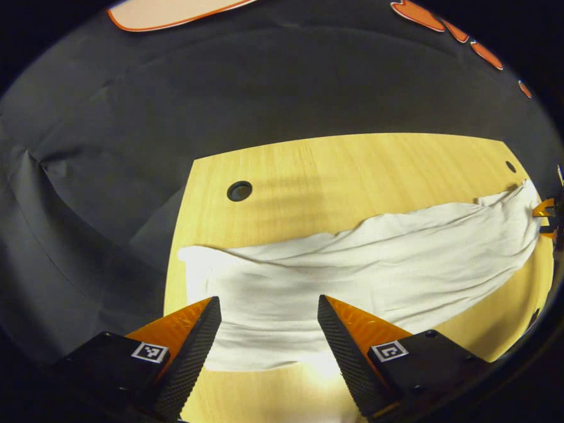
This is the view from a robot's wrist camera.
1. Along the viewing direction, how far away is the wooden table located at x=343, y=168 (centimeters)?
42.7
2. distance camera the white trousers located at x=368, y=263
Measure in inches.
11.5
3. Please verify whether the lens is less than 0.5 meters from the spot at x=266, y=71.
Yes
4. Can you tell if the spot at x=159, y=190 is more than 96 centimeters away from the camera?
No
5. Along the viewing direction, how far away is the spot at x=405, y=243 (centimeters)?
29.7
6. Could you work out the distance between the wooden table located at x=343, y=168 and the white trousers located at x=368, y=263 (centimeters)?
24.2
